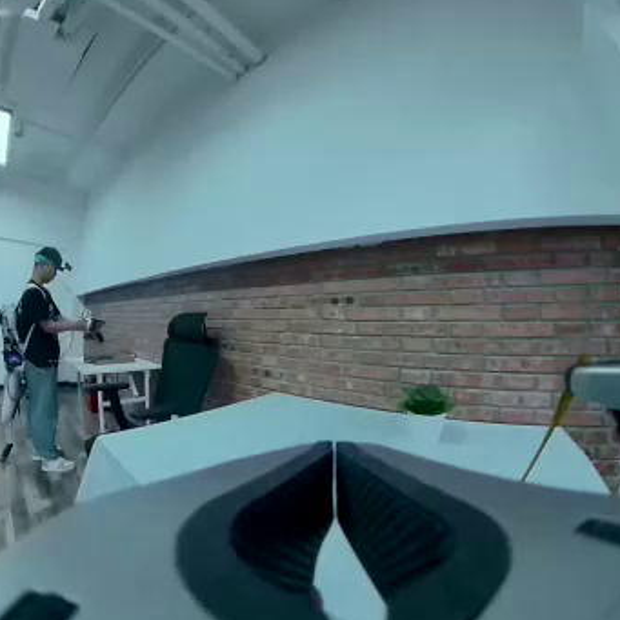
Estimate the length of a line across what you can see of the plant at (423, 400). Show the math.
Real size: about 13.0 cm
Endpoints: (404, 400), (451, 400)
Size in pixels = 451 - 404 = 47 px
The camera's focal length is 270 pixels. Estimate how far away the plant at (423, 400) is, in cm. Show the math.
Depth = focal length * real size / size in pixels = 270 * 13.0 / 47 = 74.7 cm
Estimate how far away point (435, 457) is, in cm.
62.5
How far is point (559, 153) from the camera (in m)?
0.667
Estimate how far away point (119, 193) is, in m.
2.442
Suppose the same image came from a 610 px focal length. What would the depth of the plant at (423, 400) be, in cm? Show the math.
Depth = focal length * real size / size in pixels = 610 * 13.0 / 47 = 168.7 cm
